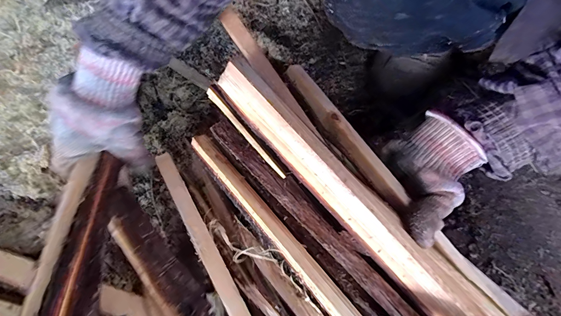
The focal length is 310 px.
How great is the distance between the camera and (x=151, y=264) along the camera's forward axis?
28.3 centimetres

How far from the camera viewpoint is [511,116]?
0.834 ft

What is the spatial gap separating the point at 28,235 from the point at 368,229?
1.228ft

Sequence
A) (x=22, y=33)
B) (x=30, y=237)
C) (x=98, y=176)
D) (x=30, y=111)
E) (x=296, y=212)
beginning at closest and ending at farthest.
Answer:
1. (x=296, y=212)
2. (x=98, y=176)
3. (x=30, y=237)
4. (x=30, y=111)
5. (x=22, y=33)

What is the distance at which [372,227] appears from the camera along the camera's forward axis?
0.827 feet

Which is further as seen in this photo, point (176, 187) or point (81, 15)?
point (81, 15)

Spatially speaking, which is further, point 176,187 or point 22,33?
point 22,33

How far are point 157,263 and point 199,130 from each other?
0.570ft

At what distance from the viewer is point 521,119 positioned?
0.248 metres

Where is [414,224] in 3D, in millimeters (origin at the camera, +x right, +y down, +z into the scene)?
(112, 55, 257)

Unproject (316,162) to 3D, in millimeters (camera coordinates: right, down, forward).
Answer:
(30, 3, 257)

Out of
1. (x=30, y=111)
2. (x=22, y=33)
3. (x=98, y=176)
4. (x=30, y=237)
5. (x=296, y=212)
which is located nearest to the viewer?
(x=296, y=212)

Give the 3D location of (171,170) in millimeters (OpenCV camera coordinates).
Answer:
(-119, 14, 333)

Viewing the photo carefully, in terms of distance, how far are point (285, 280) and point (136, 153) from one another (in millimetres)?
197

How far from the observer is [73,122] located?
288mm

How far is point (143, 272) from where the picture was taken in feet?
0.919

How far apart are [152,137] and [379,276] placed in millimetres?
316

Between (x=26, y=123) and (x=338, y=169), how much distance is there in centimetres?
42.9

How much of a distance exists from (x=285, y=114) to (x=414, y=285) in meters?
0.177

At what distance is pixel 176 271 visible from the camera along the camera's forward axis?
285 mm

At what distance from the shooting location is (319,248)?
0.921ft

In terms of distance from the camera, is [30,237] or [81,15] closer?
[30,237]

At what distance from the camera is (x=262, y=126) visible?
275 millimetres
